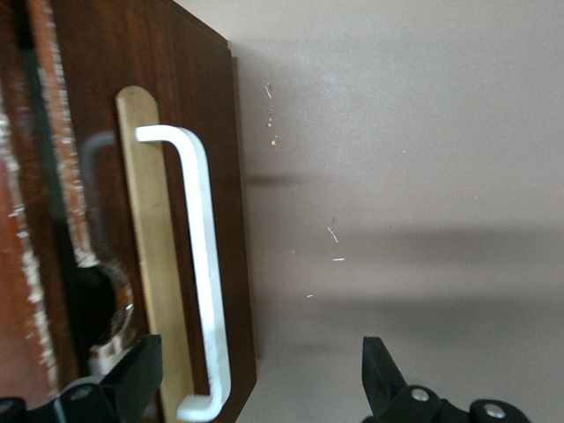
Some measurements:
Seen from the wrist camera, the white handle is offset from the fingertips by 4.0 centimetres left.
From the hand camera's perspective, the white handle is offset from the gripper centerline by 4.9 centimetres down.
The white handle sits 19.3 centimetres from the camera.
